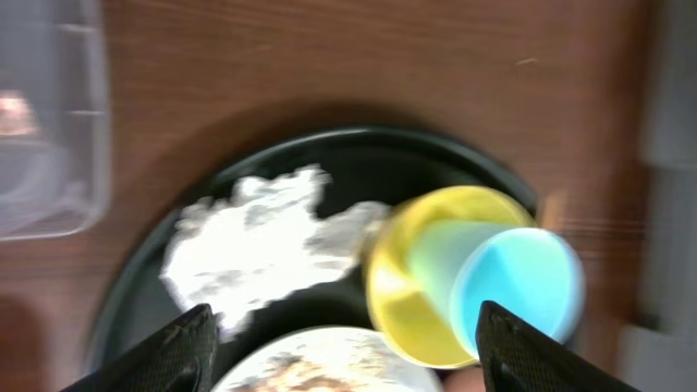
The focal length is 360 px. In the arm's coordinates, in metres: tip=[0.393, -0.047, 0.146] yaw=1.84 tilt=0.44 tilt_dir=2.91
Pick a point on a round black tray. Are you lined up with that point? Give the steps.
Round black tray: pixel (388, 163)
Going straight down, the gripper lands at: (300, 229)
Gap right in the picture ≈ 0.062 m
Gap up in the picture ≈ 0.046 m
Picture right, in the arm's axes = (cos(yaw), sin(yaw)) = (cos(1.84), sin(1.84)) = (-0.266, 0.964)
Picture up, in the arm's axes = (-sin(yaw), cos(yaw)) = (-0.964, -0.266)
Move = gap right * picture right + gap up * picture up = 0.062 * (-0.266, 0.964) + 0.046 * (-0.964, -0.266) = (-0.061, 0.048) m
New position = tip + move = (0.393, -0.047) + (-0.061, 0.048) = (0.332, 0.001) m
Distance to move = sqrt((-0.061)^2 + 0.048^2) = 0.078 m
Lined up (within 0.02 m)? 0.078 >= 0.02, so no
